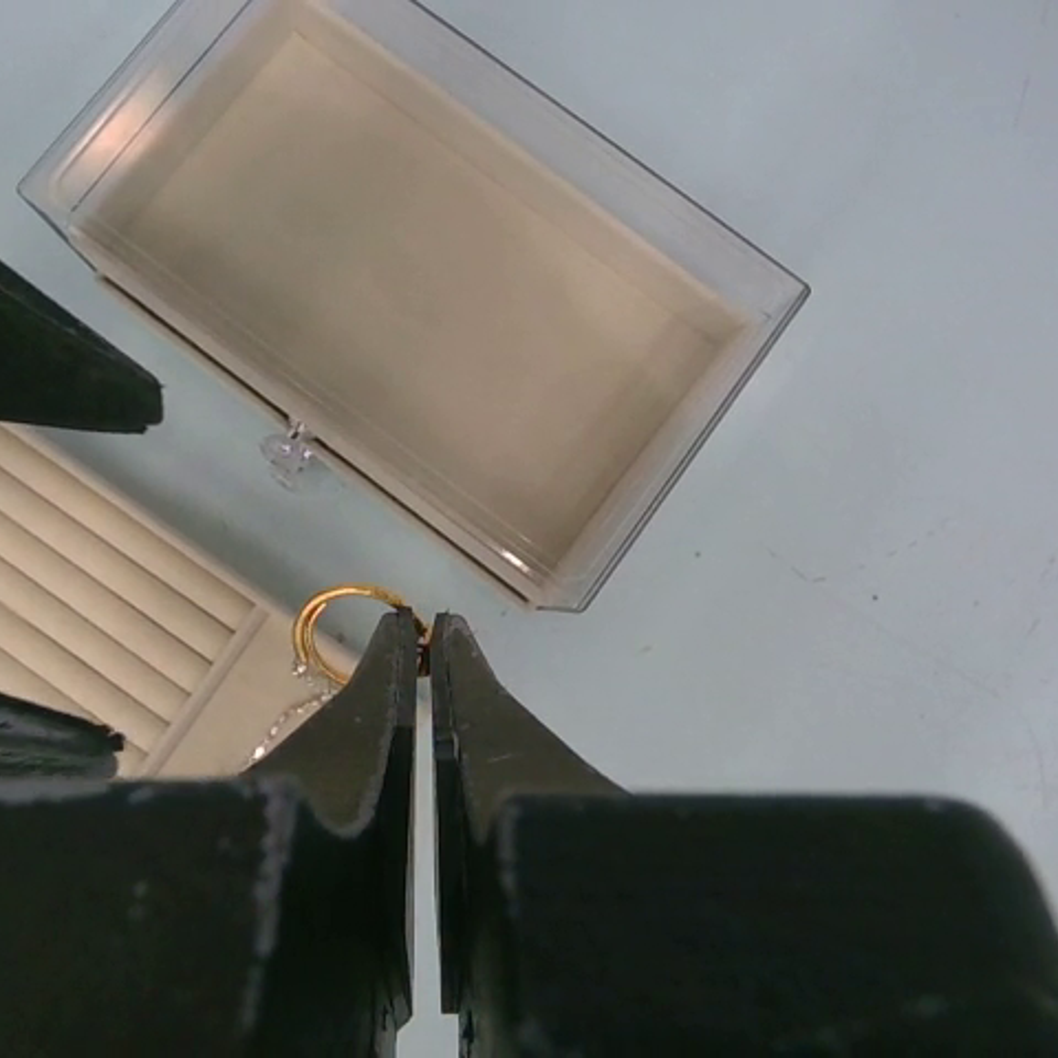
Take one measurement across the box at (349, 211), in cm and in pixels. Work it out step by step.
Actual size ≈ 24.6 cm
Edges: (136, 55), (689, 460)
Apparent size = √((689 − 136)² + (460 − 55)²) = 685 px
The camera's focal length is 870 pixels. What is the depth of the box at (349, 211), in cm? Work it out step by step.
Depth = focal length × actual size / apparent size = 870 × 24.6 / 685 = 31.2 cm
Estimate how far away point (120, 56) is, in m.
0.40
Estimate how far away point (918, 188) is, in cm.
39.8
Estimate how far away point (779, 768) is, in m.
0.37
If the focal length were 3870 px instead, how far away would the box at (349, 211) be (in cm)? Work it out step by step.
Depth = focal length × actual size / apparent size = 3870 × 24.6 / 685 = 139.0 cm
